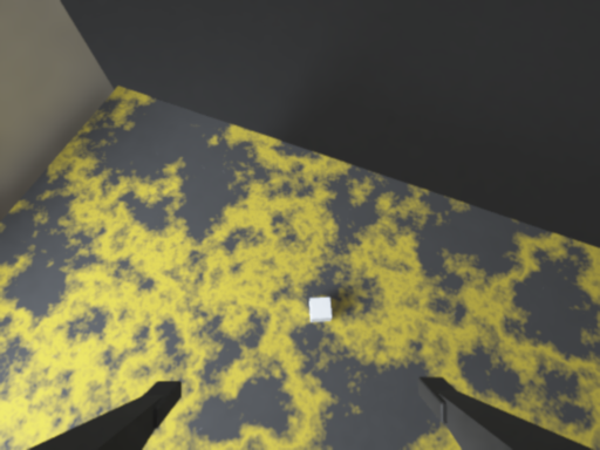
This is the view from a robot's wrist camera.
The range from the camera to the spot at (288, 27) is 173.0 centimeters.
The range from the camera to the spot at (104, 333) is 44.5 centimeters.
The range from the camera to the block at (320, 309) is 43.4 centimeters.
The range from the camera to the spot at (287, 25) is 173.7 centimeters.
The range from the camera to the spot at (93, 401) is 41.2 centimeters.
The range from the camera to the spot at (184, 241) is 49.9 centimeters.
